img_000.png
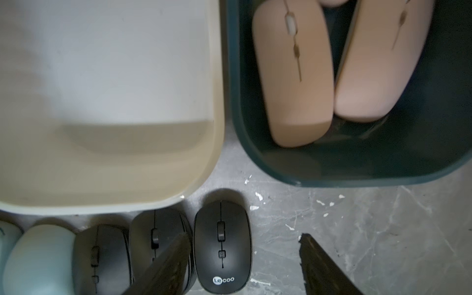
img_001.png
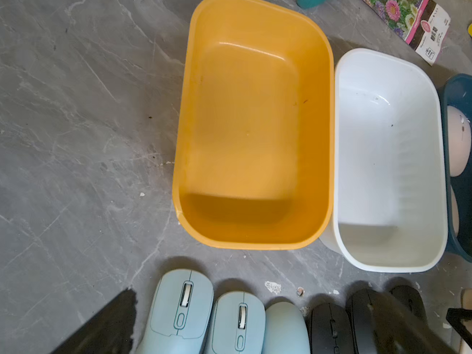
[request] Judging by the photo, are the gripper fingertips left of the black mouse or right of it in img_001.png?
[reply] Left
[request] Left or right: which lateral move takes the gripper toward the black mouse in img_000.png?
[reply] Left
